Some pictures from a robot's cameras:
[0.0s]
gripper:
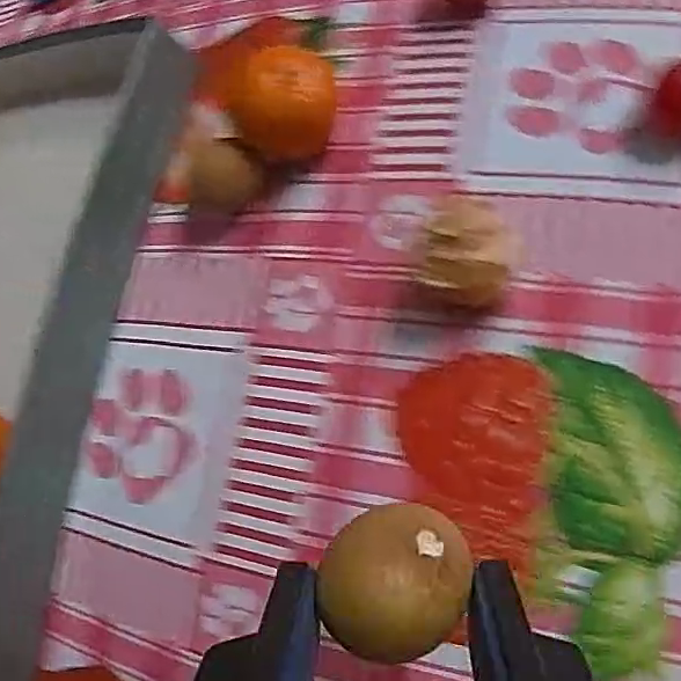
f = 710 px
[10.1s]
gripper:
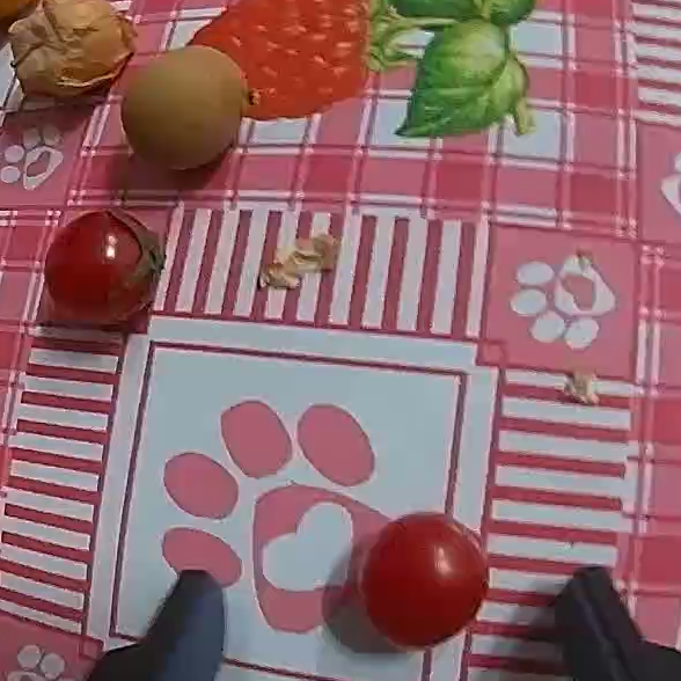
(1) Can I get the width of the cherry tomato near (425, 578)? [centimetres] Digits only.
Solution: 2.4
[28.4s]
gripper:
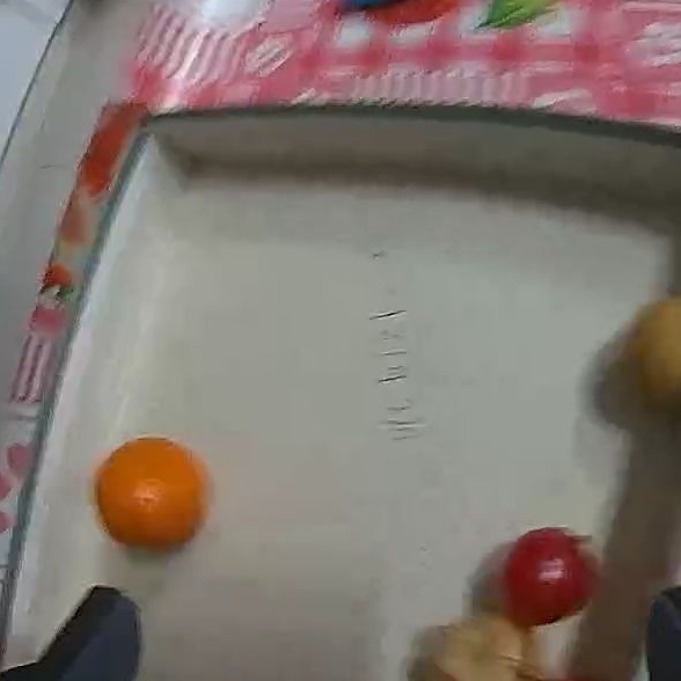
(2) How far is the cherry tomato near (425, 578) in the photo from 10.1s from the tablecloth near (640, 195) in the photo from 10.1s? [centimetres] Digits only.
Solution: 8.8
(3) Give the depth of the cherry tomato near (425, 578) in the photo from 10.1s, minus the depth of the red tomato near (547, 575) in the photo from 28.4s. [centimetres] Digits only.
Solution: -4.7
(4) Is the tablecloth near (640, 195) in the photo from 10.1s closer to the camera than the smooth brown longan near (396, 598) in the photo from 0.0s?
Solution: no
